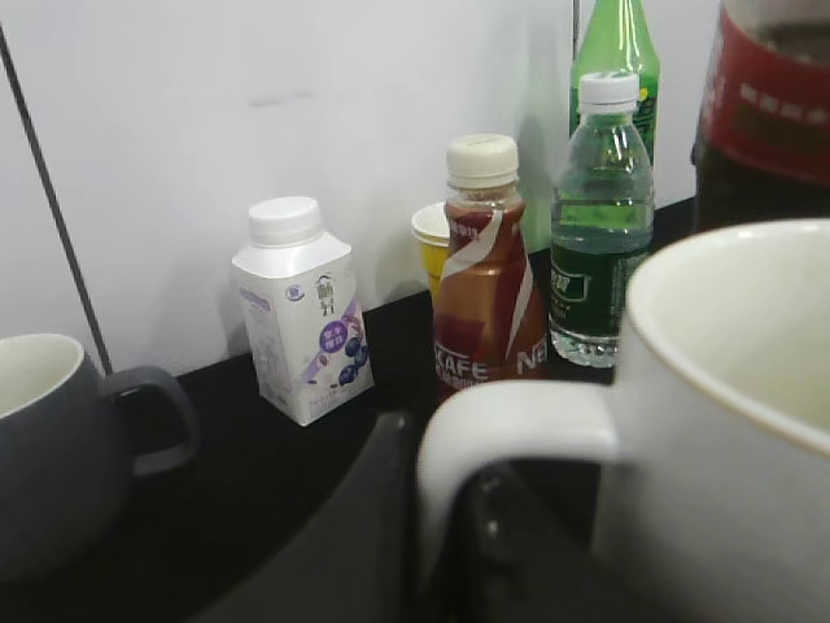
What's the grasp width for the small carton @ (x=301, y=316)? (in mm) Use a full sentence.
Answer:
The width across the small carton @ (x=301, y=316) works out to 66mm.
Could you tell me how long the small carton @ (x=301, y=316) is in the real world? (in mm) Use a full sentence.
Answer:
Taking its longest dimension, the small carton @ (x=301, y=316) measures about 125mm.
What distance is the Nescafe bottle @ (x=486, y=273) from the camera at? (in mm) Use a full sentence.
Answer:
Along the camera's viewing axis, the Nescafe bottle @ (x=486, y=273) is 287mm out.
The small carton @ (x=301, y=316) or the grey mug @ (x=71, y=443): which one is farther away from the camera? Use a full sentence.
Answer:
Of the small carton @ (x=301, y=316) and the grey mug @ (x=71, y=443), the more distant from the viewpoint is the small carton.
